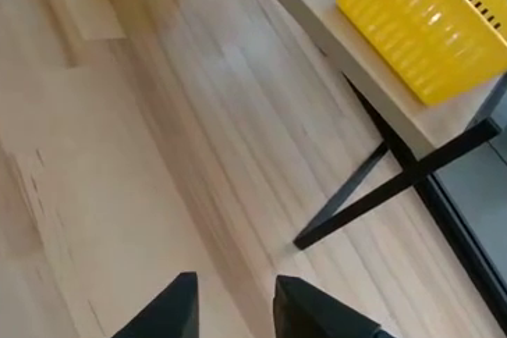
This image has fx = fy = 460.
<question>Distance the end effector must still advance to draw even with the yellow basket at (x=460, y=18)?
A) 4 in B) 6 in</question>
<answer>B</answer>
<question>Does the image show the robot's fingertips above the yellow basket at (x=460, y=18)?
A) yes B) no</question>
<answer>B</answer>
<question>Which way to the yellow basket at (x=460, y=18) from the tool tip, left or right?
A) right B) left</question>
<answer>A</answer>
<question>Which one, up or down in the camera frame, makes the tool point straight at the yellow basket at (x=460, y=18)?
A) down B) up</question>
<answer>B</answer>
